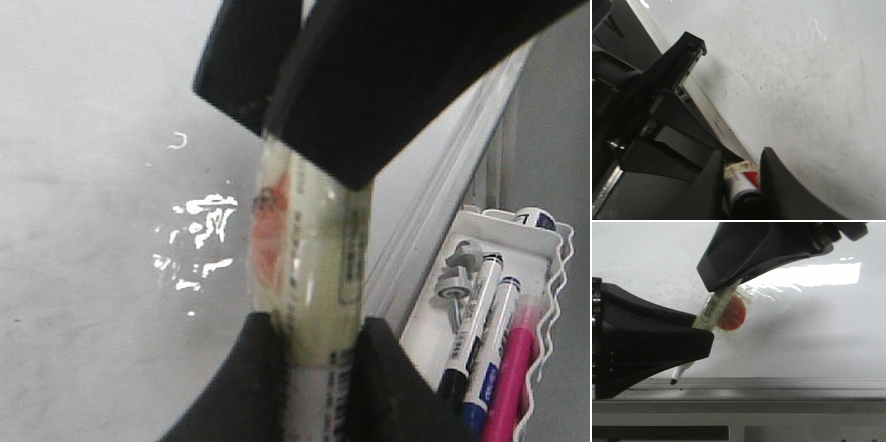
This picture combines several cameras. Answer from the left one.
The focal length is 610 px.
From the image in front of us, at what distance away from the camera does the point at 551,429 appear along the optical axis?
116.0 cm

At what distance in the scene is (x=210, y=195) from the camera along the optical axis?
0.203 m

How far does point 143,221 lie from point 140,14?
8.0 centimetres

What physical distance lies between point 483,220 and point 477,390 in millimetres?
164

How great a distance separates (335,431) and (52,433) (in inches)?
3.00

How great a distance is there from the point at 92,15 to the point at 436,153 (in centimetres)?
16.7

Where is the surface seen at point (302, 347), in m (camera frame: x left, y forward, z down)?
(-0.001, 0.106, 0.022)

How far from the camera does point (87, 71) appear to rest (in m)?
0.194

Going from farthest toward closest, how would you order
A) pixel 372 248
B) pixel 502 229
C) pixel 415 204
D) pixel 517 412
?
pixel 502 229, pixel 517 412, pixel 415 204, pixel 372 248

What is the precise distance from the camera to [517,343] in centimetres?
39.9

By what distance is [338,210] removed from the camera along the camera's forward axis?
0.347ft

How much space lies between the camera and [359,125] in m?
0.096

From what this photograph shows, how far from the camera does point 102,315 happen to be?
167 millimetres

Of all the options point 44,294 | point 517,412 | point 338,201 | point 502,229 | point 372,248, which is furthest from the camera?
point 502,229

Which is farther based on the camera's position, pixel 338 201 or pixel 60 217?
pixel 60 217

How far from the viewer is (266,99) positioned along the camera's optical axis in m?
0.119

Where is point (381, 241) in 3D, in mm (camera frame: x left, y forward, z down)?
(-35, 245, 8)

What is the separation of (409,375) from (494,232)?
0.424 m

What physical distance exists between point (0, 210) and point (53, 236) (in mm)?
14

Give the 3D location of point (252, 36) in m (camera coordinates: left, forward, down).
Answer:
(0.008, 0.114, -0.035)

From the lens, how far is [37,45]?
18.7 cm

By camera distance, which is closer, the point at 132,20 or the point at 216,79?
the point at 216,79

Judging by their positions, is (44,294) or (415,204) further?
(415,204)
